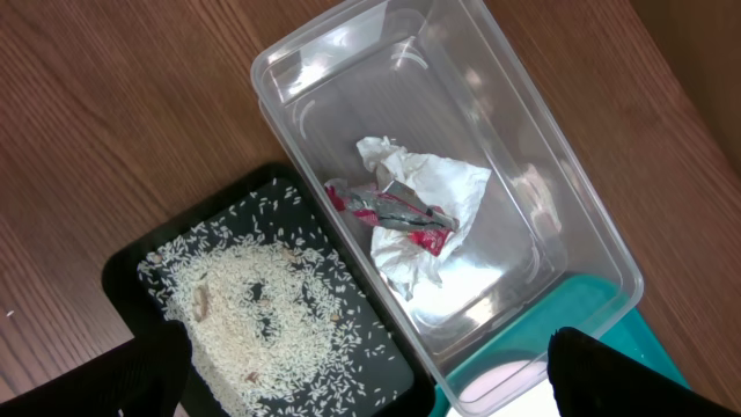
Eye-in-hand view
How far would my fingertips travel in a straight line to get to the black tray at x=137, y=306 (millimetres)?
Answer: Around 327 millimetres, I'd say.
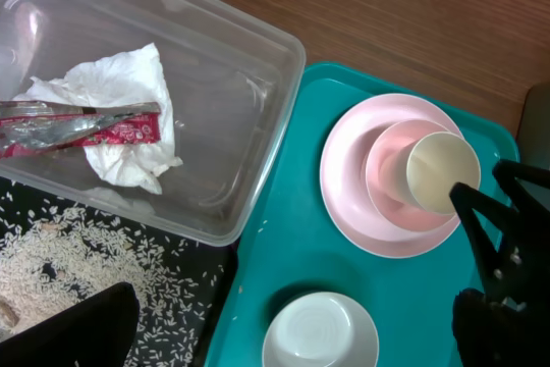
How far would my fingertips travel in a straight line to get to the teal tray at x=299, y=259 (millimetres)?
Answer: Around 284 millimetres, I'd say.
